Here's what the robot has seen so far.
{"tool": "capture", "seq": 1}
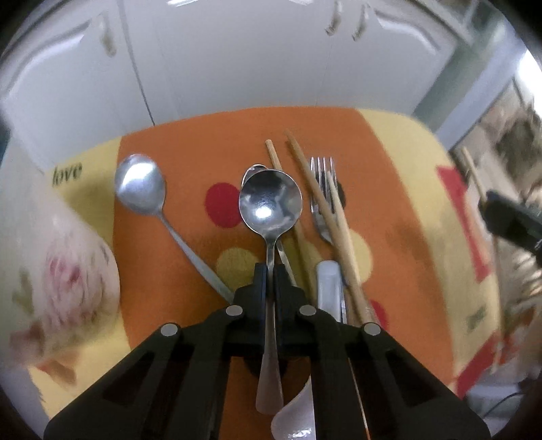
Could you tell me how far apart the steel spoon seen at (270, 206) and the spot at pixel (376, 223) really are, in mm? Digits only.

93

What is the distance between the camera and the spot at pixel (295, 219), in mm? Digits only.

130

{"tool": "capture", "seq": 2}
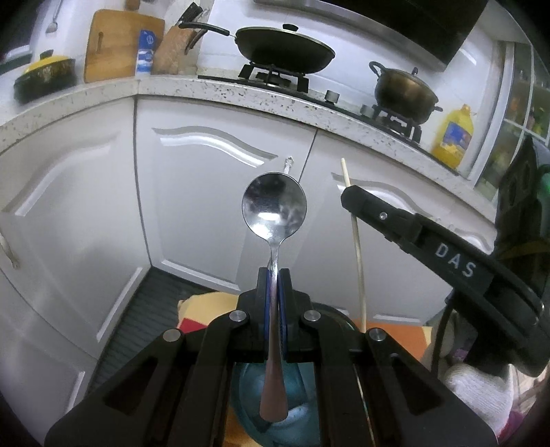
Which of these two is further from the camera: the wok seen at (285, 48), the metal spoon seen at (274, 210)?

wok

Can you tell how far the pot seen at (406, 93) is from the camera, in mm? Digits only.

474

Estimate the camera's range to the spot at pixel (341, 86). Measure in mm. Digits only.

775

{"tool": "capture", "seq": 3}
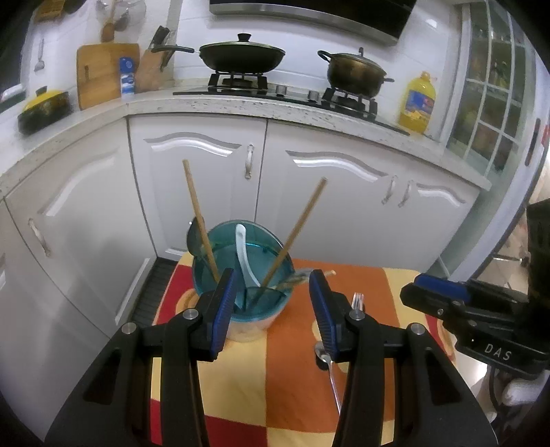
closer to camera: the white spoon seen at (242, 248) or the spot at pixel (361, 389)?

spot at pixel (361, 389)

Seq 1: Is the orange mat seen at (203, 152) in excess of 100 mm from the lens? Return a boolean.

true

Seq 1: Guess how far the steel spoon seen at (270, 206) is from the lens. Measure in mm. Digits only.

127

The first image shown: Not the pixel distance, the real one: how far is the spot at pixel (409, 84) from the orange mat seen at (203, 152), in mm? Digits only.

724

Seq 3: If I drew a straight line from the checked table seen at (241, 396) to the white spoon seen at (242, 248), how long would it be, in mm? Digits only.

212

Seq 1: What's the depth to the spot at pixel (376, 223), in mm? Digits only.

156

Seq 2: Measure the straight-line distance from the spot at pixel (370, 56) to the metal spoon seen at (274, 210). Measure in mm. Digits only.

1022

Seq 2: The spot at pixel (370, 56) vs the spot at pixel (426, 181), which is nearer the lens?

spot at pixel (426, 181)

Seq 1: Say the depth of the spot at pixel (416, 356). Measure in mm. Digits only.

115

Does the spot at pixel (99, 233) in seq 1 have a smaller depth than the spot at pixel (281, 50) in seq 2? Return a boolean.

true

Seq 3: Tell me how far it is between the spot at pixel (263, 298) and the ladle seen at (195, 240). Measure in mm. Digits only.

104

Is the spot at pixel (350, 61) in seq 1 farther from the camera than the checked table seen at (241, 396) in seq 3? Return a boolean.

true

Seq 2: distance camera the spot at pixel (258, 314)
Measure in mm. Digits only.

86

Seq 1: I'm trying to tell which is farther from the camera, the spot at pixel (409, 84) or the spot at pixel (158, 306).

spot at pixel (409, 84)

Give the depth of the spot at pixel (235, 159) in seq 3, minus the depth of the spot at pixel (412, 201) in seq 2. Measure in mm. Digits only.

135

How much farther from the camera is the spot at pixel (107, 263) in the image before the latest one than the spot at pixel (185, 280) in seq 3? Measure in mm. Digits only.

124

